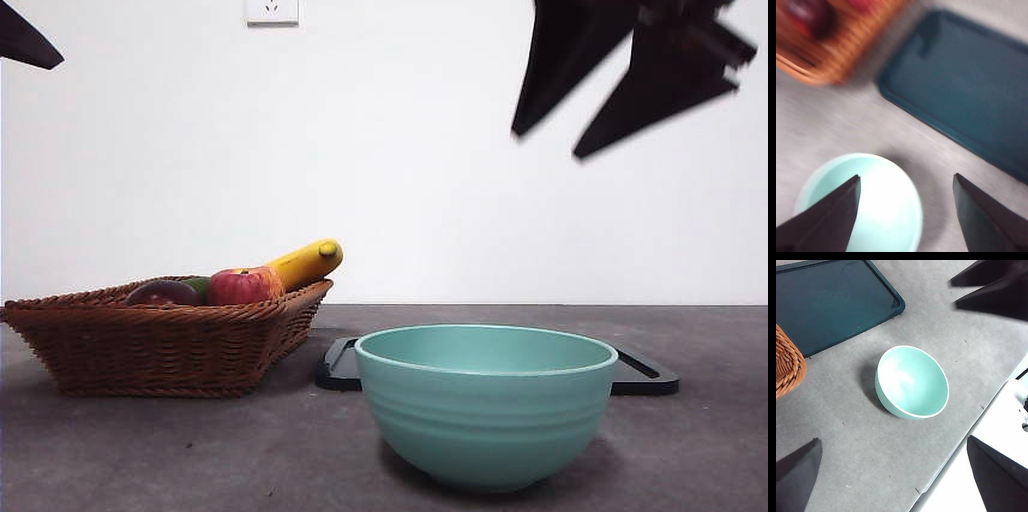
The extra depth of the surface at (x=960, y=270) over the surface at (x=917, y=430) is thirty centimetres.
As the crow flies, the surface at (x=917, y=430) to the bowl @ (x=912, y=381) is nine centimetres.
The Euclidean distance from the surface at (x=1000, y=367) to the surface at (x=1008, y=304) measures thirty-six centimetres.
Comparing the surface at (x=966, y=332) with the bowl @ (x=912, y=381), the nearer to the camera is the bowl @ (x=912, y=381).
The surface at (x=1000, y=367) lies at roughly fifty-seven centimetres from the camera.
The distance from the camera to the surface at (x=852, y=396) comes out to thirty-six centimetres.
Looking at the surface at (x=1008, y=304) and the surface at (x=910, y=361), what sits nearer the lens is the surface at (x=1008, y=304).
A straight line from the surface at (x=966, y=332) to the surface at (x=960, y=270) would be twenty-three centimetres long.
